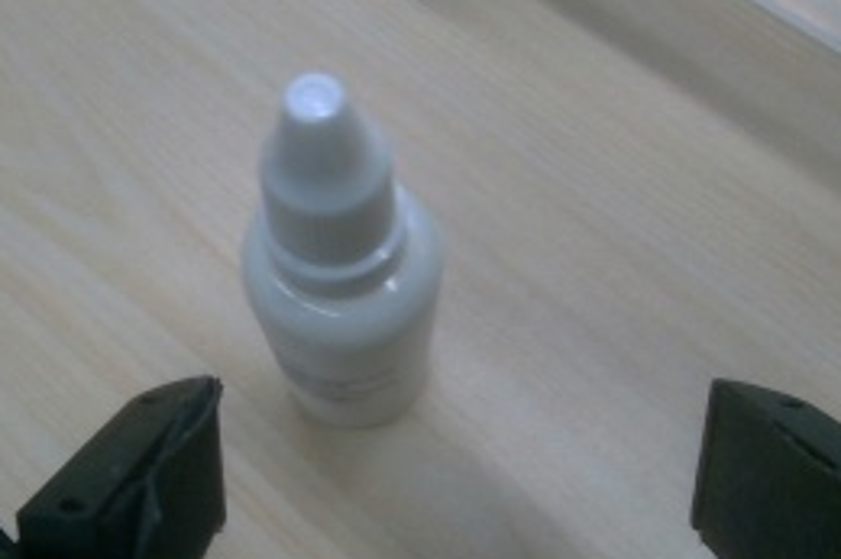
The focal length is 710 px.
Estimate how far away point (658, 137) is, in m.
0.168
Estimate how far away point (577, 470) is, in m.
0.145
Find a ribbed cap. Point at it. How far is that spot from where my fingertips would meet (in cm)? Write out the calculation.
Where the fingertips would meet: at (449, 412), depth ≈ 11.2 cm
Ribbed cap: at (325, 159), depth ≈ 7.8 cm
Ahead = object depth - fingertip depth = 7.8 - 11.2 = -3.4 cm
Right of the fingertips ≈ -1.6 cm
Down from the fingertips ≈ -3.0 cm
Total distance = √(ahead² + right² + down²) = √((-3.4)² + (-1.6)² + (-3.0)²) = 4.8 cm
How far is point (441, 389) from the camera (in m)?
0.150
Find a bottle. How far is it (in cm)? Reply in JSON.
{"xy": [344, 243], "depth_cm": 9.0}
